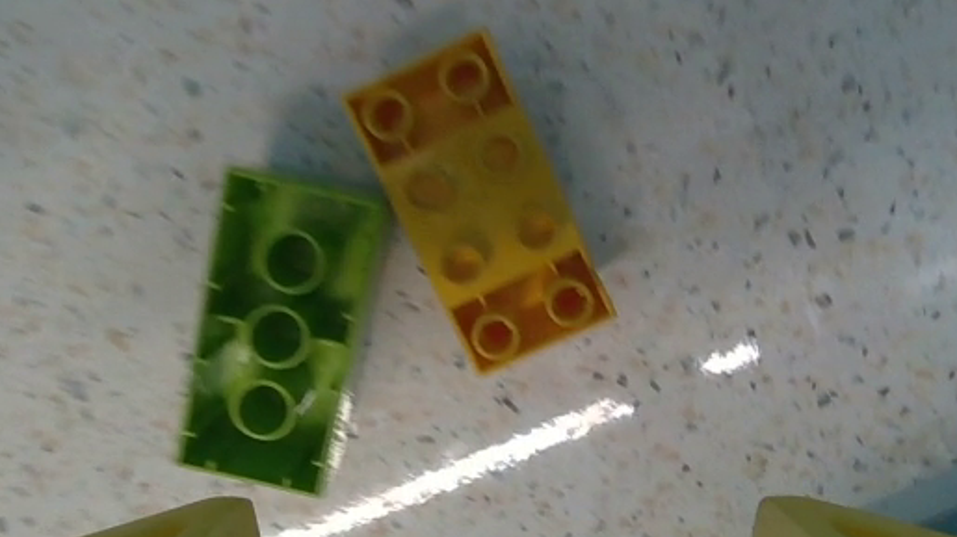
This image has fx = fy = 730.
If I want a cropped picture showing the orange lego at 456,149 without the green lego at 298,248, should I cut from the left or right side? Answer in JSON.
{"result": "left"}
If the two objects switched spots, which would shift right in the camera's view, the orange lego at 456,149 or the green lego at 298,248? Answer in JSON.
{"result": "the green lego"}
